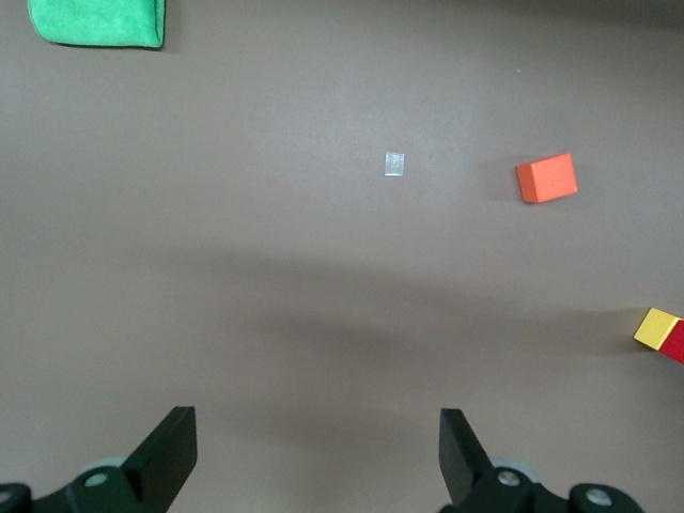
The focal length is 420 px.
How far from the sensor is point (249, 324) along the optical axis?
0.588m

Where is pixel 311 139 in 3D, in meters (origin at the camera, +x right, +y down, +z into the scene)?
(-0.044, -0.158, 0.539)

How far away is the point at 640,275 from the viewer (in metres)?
0.561

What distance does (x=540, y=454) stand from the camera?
0.615 metres

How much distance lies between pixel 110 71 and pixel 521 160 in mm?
544

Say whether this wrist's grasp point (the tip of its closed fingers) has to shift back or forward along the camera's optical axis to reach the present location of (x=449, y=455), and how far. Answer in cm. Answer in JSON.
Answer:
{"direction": "back", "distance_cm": 2.8}

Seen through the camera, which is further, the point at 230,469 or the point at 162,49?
the point at 230,469

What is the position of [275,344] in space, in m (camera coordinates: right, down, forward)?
(-0.100, 0.120, 0.593)

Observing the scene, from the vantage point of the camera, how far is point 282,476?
0.633 metres

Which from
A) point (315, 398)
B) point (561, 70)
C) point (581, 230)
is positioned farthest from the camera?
point (315, 398)

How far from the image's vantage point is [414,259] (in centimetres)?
56.5

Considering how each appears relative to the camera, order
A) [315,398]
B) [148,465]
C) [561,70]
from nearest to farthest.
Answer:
[148,465] → [561,70] → [315,398]

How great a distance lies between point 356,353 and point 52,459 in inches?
19.83

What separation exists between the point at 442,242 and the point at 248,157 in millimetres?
283

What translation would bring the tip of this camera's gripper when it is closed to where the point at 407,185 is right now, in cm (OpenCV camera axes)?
(9.3, -16.2, 38.3)

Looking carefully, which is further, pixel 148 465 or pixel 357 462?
pixel 357 462

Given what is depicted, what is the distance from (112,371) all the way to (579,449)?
2.307 feet

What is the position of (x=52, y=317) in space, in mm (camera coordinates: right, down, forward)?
(-423, 82, 594)

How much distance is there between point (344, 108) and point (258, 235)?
20.3cm

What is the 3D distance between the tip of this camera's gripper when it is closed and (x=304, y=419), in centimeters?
48.4

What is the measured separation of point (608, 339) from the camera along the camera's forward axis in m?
0.579

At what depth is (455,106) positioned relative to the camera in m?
0.527

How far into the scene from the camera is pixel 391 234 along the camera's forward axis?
22.03 inches

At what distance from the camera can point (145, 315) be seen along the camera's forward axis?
0.590 metres

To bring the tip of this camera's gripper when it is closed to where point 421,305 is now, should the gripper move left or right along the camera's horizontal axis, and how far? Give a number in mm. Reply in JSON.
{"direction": "right", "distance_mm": 116}

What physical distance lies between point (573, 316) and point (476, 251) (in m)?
0.168
